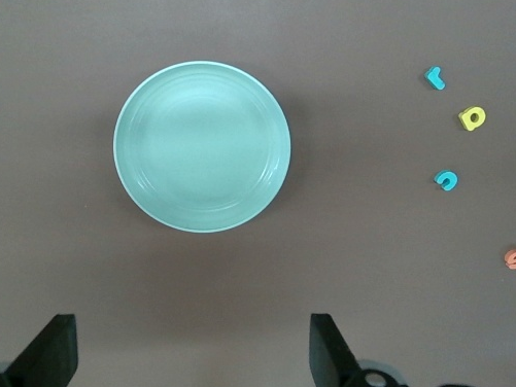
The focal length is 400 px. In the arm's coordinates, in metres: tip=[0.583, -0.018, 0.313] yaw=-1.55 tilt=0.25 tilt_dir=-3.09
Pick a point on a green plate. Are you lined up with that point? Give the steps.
Green plate: pixel (201, 139)
Spot straight below the gripper: (207, 136)
Gap right in the image: about -0.007 m
Gap up in the image: about -0.003 m
Image right, in the arm's axes = (cos(yaw), sin(yaw)) = (cos(-1.55), sin(-1.55)) = (0.021, -1.000)
Image up, in the arm's axes = (-sin(yaw), cos(yaw)) = (1.000, 0.021)
Move = gap right * image right + gap up * image up = -0.007 * (0.021, -1.000) + (-0.003) * (1.000, 0.021) = (-0.003, 0.007) m
New position = tip + move = (0.583, -0.018) + (-0.003, 0.007) = (0.580, -0.011) m
Distance to move = sqrt((-0.003)^2 + 0.007^2) = 0.008 m
Lined up (within 0.02 m)? 0.008 < 0.02, so yes
